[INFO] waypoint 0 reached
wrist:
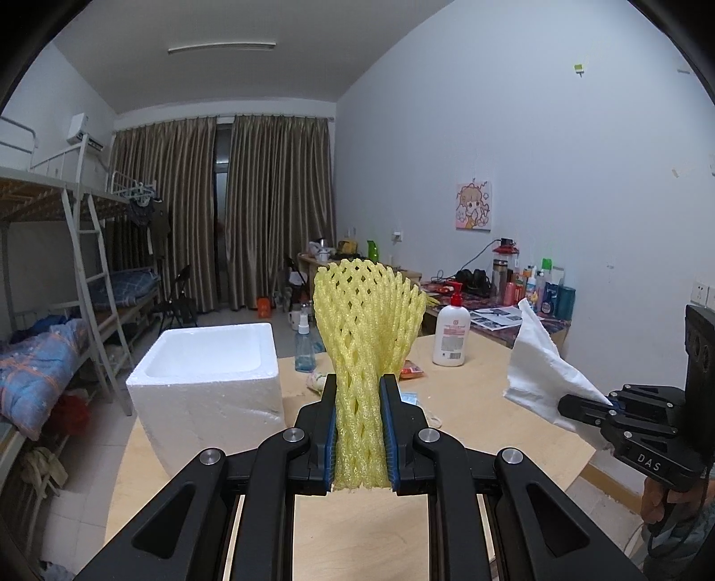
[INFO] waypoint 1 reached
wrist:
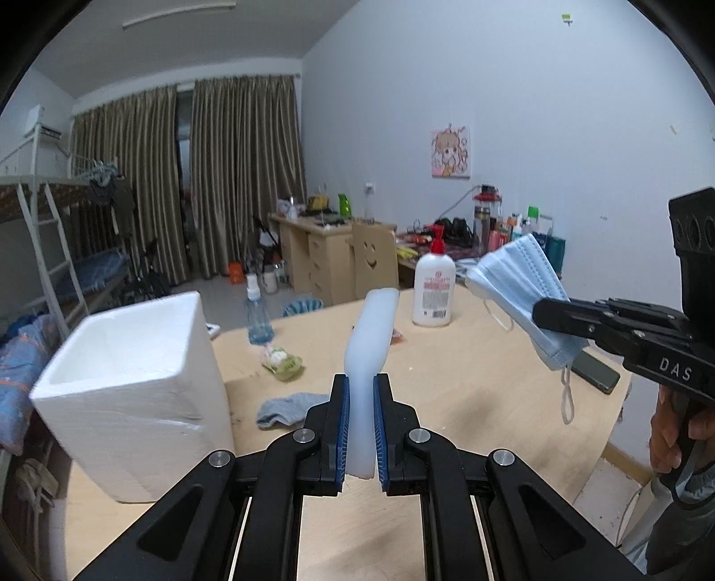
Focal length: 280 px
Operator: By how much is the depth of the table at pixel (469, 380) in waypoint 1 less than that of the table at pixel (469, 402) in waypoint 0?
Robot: 0.09 metres
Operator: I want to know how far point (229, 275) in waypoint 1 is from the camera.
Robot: ~3.28 metres
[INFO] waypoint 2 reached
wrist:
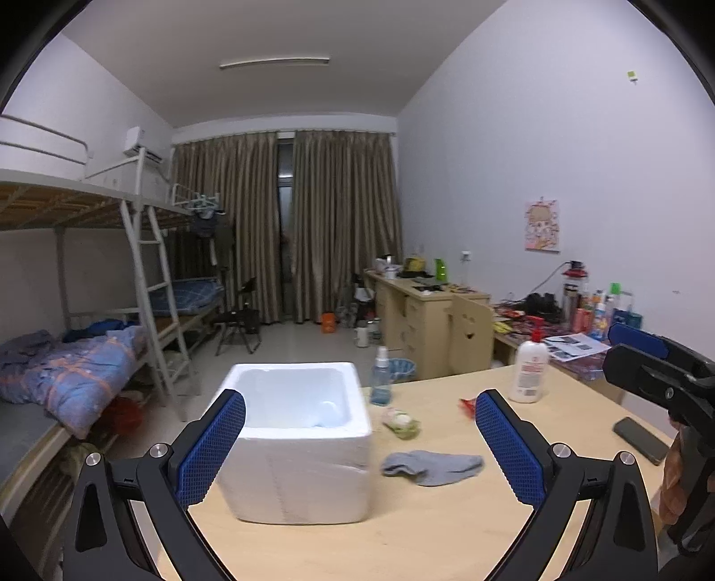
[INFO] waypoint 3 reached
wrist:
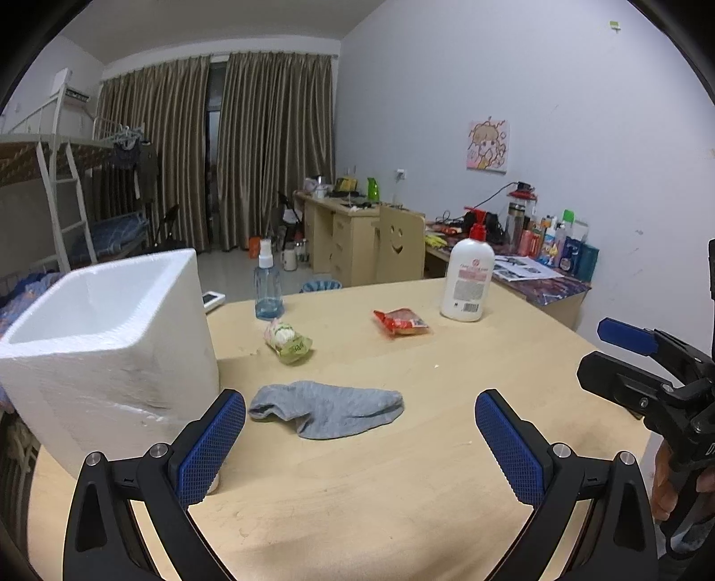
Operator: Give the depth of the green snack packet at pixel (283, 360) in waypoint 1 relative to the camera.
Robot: ~0.38 metres
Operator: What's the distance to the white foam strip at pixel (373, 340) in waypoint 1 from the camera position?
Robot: ~0.14 metres
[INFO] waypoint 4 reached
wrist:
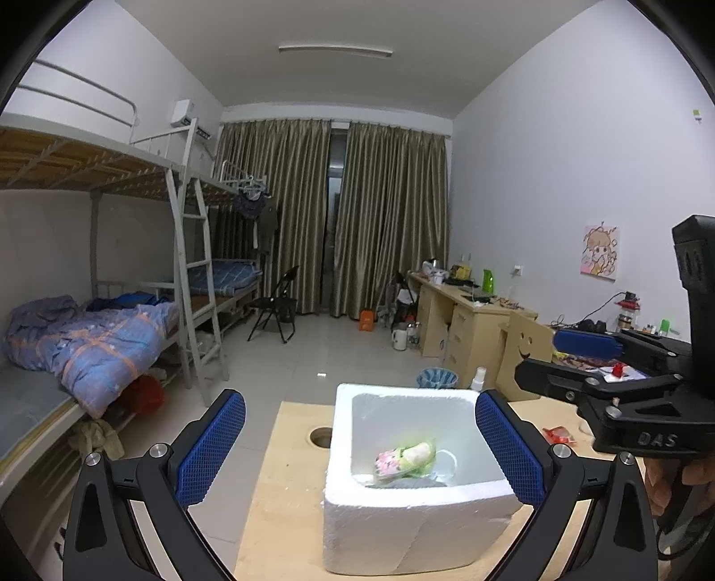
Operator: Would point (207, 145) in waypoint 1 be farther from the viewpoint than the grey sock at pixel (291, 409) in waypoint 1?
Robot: Yes
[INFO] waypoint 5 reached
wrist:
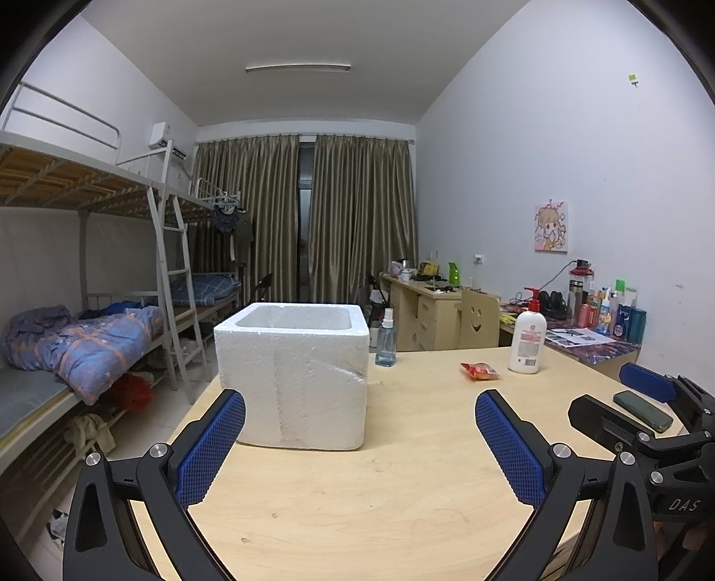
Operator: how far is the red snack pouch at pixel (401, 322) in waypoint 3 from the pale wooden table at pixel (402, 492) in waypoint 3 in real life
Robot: ~0.26 metres
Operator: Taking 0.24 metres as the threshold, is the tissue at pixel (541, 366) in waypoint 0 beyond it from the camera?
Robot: No
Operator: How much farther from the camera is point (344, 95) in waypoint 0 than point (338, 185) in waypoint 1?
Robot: 0.44 metres
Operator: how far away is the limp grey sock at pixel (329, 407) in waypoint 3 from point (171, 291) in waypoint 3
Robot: ~0.19 metres
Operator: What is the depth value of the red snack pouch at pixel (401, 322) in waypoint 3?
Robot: ~0.41 metres
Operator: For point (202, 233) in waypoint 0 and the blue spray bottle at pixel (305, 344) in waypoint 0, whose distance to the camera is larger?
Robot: Point (202, 233) in waypoint 0
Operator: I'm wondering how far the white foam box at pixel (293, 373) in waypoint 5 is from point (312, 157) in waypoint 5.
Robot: ~4.05 metres
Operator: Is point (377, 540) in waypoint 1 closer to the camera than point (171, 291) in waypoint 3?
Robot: No
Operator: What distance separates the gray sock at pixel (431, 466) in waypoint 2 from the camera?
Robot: ~0.37 metres
